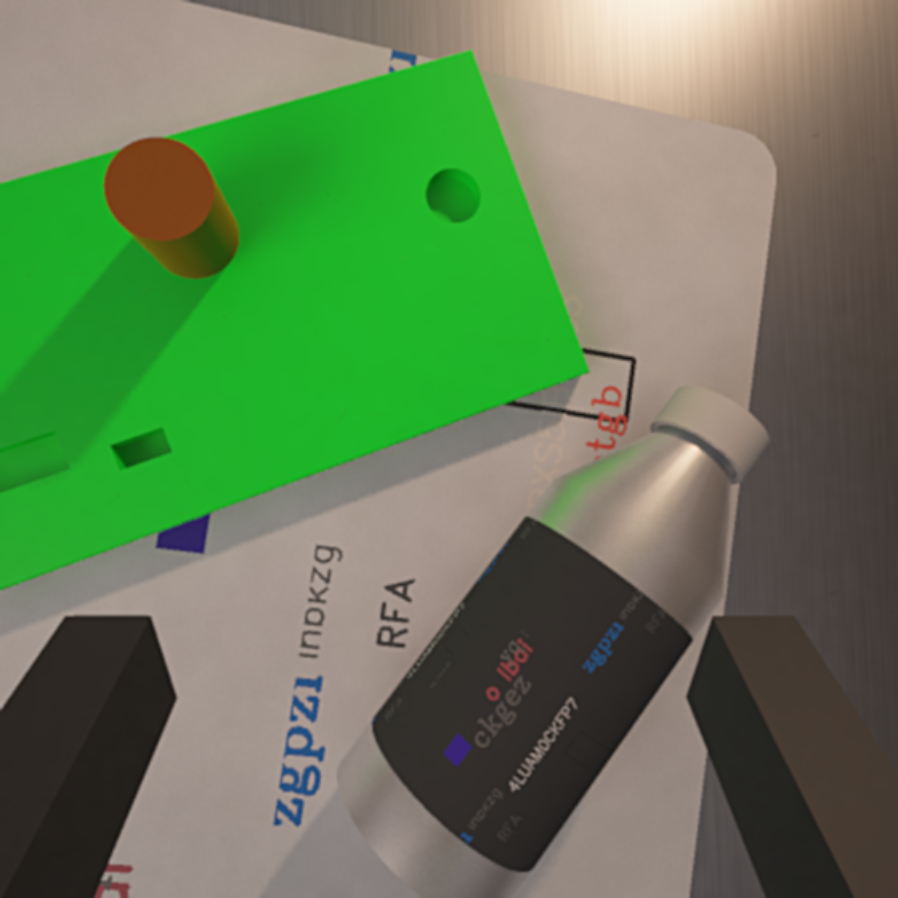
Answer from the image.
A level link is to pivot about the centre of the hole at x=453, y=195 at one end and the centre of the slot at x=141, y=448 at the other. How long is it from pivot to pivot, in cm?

12

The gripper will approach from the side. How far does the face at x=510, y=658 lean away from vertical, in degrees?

53

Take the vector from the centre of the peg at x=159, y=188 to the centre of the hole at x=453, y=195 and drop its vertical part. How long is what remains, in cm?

8

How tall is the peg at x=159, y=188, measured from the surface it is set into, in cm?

3

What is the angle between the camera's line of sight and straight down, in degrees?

8

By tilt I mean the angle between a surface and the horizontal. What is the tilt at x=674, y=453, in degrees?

47

